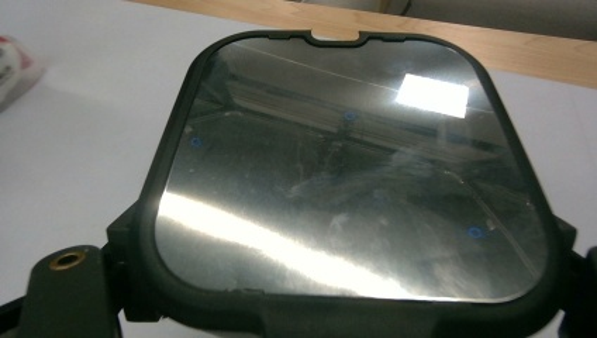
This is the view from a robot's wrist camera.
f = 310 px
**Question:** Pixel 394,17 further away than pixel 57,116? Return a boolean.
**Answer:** True

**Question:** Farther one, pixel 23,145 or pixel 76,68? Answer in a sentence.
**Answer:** The more distant is pixel 76,68.

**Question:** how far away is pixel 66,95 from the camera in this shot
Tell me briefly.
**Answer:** Approximately 0.267 m.

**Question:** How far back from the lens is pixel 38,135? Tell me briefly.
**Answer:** Depth: 0.240 m.

